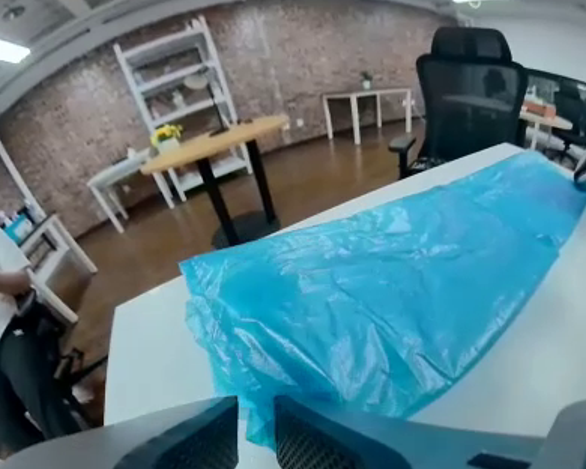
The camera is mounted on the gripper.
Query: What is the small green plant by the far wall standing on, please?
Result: A white table
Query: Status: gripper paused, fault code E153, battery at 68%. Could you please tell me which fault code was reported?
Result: E153
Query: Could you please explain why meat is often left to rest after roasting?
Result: Resting helps the meat keep more of its juices when it is cut.
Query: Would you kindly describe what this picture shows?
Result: A gripper is in front of a white table with a wrinkled blue plastic bag on it, in a room with a brick wall, office chairs and other tables.
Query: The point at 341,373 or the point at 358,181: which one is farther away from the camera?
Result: The point at 358,181
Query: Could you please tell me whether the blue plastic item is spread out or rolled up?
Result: It is spread out, with some wrinkles.
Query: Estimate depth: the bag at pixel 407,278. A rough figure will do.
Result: 6 inches
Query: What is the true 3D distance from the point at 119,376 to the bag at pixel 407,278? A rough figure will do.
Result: 9 inches
